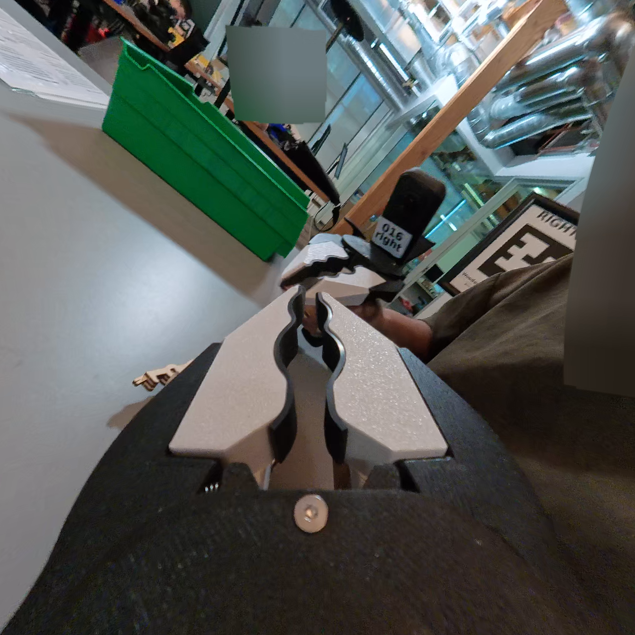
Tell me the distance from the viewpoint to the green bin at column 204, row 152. 0.37 meters
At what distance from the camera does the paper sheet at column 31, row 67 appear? 0.35 meters
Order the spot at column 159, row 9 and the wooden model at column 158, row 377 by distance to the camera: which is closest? the wooden model at column 158, row 377
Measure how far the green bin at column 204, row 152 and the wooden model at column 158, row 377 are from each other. 0.33 meters
